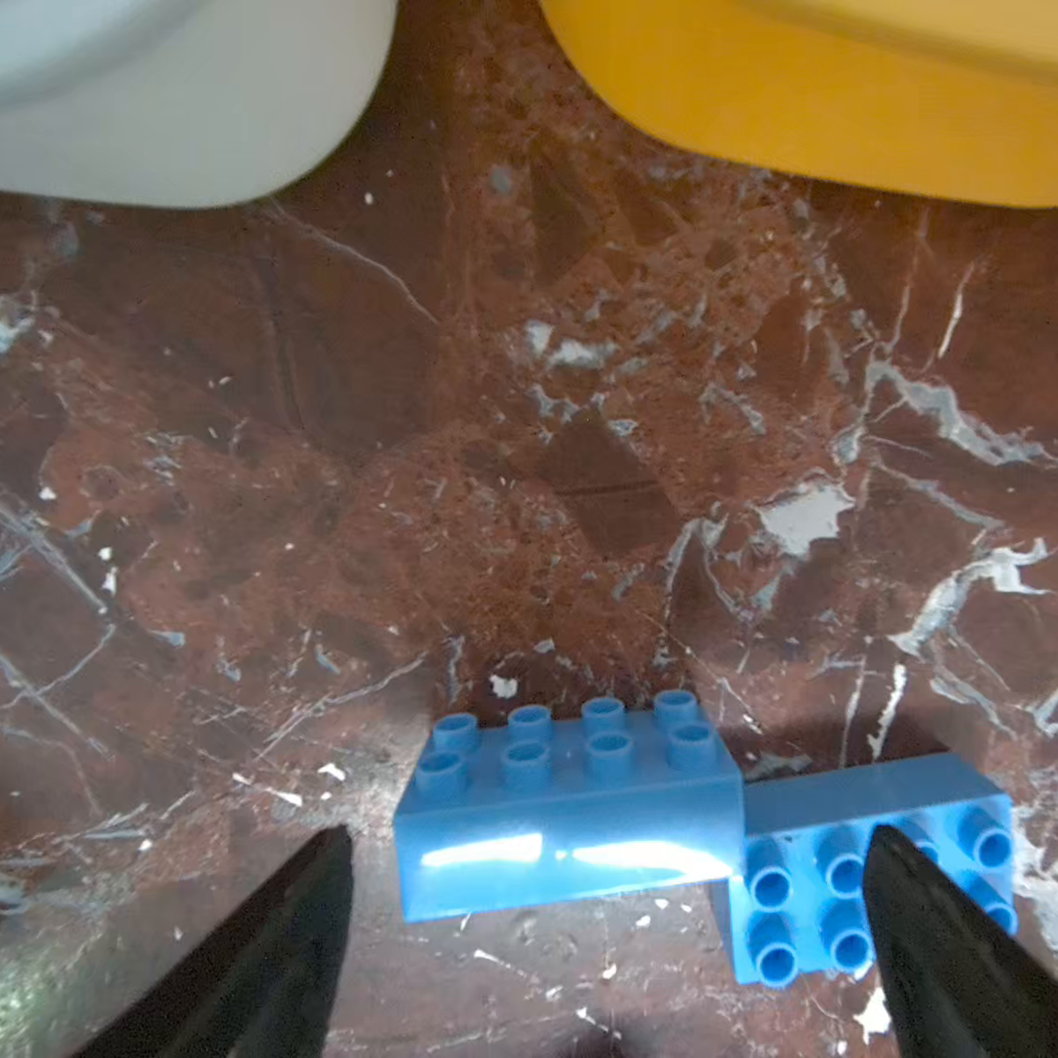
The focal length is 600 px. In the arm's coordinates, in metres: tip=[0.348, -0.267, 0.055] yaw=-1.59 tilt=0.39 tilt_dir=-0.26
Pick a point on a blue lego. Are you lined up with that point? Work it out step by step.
Blue lego: pixel (547, 809)
Where the gripper would land: (592, 815)
Error right in the image ≈ -0.008 m
Error up in the image ≈ 0.001 m
Image right, in the arm's axes = (cos(yaw), sin(yaw)) = (cos(-1.59), sin(-1.59)) = (-0.019, -1.000)
Image up, in the arm's axes = (-sin(yaw), cos(yaw)) = (1.000, -0.019)
Move = error right × image right + error up × image up = -0.008 × (-0.019, -1.000) + 0.001 × (1.000, -0.019) = (0.001, 0.008) m
Goal = tip + move = (0.348, -0.267) + (0.001, 0.008) = (0.349, -0.259) m
Length of the move = √(0.001² + 0.008²) = 0.008 m
Lined up (within 0.02 m)? 0.008 < 0.02, so yes
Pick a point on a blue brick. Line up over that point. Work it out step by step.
Blue brick: pixel (793, 916)
Where the gripper would land: (592, 815)
Error right in the image ≈ 0.045 m
Error up in the image ≈ -0.031 m
Image right, in the arm's axes = (cos(yaw), sin(yaw)) = (cos(-1.59), sin(-1.59)) = (-0.019, -1.000)
Image up, in the arm's axes = (-sin(yaw), cos(yaw)) = (1.000, -0.019)
Move = error right × image right + error up × image up = 0.045 × (-0.019, -1.000) + (-0.031) × (1.000, -0.019) = (-0.032, -0.044) m
Goal = tip + move = (0.348, -0.267) + (-0.032, -0.044) = (0.316, -0.311) m
Length of the move = √((-0.032)² + (-0.044)²) = 0.054 m
Already lined up (within 0.02 m)? 0.054 ≥ 0.02, so no
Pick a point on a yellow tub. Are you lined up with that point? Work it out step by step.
Yellow tub: pixel (987, 115)
Where the gripper would land: (592, 815)
Error right in the image ≈ 0.055 m
Error up in the image ≈ 0.105 m
Image right, in the arm's axes = (cos(yaw), sin(yaw)) = (cos(-1.59), sin(-1.59)) = (-0.019, -1.000)
Image up, in the arm's axes = (-sin(yaw), cos(yaw)) = (1.000, -0.019)
Move = error right × image right + error up × image up = 0.055 × (-0.019, -1.000) + 0.105 × (1.000, -0.019) = (0.104, -0.057) m
Goal = tip + move = (0.348, -0.267) + (0.104, -0.057) = (0.452, -0.324) m
Length of the move = √(0.104² + (-0.057)²) = 0.119 m
Lined up (within 0.02 m)? 0.119 ≥ 0.02, so no
